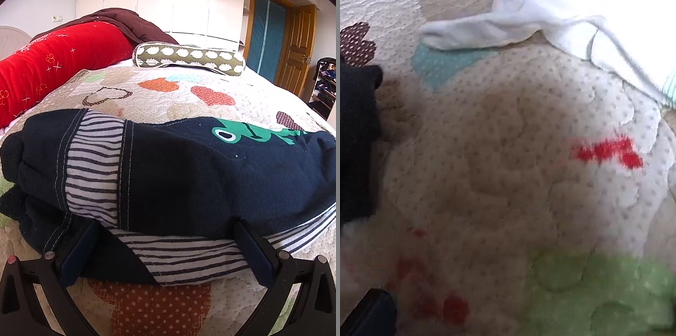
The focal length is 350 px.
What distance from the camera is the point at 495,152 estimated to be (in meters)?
0.133

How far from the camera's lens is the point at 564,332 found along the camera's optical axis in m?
0.091

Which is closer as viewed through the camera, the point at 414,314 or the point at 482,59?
the point at 414,314

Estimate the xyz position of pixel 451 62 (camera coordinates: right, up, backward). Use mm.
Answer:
(-30, 56, -176)

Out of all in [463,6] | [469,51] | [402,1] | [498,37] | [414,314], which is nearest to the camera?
[414,314]

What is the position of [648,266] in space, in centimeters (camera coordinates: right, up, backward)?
(4.4, -3.1, -10.0)

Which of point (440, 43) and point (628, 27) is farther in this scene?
point (440, 43)

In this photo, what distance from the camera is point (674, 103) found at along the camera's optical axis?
0.124 meters

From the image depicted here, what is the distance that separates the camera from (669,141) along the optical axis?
12.3 centimetres

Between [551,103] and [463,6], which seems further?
[463,6]

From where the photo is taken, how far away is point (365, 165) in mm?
128

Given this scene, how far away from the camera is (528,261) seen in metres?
0.107

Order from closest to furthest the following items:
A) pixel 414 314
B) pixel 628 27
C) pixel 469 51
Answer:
pixel 414 314
pixel 628 27
pixel 469 51

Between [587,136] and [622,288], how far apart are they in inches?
2.32

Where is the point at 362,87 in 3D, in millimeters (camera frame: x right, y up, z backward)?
(-57, 32, -126)

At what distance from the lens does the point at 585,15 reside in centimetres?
13.2

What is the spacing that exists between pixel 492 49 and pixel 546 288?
12.2cm

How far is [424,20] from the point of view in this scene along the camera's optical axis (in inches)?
8.87

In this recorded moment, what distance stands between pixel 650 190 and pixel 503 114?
6.6 centimetres

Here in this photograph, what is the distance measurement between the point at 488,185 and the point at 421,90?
7.4 cm

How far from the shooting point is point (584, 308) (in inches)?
3.72

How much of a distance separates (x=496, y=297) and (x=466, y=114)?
7.9cm
